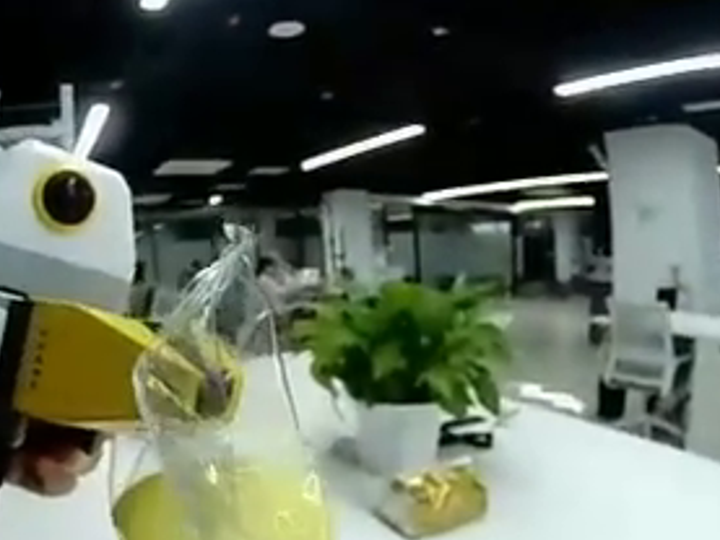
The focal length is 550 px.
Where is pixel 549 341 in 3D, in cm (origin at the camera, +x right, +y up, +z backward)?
(177.1, -57.2, -485.7)

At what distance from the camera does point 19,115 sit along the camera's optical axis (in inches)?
133.99

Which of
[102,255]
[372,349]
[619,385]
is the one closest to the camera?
[102,255]

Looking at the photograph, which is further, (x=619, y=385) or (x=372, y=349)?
(x=619, y=385)

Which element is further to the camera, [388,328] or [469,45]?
[469,45]

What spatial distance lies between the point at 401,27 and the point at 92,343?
12.997ft

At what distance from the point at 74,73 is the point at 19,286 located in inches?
164.39

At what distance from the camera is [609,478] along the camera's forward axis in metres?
0.820

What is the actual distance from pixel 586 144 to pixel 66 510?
5.684m

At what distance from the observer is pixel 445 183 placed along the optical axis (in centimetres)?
573.7

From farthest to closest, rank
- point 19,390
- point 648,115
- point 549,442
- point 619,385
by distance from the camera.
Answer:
point 648,115
point 619,385
point 549,442
point 19,390

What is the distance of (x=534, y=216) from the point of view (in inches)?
221.65

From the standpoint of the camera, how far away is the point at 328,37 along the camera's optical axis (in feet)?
12.283

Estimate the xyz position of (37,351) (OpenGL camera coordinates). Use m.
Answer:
(-0.068, -0.016, -0.102)

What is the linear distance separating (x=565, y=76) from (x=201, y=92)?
303.2 centimetres

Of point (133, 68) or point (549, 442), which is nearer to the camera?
point (549, 442)

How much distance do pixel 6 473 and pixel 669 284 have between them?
5.412 meters

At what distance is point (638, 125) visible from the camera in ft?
15.959

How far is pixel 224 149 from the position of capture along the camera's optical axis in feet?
17.879

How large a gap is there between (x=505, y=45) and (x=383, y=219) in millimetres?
2275

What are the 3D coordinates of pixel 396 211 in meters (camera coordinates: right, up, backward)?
(0.380, 0.595, -5.576)

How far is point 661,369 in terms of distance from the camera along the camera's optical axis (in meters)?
2.905

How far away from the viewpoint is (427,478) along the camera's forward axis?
687mm
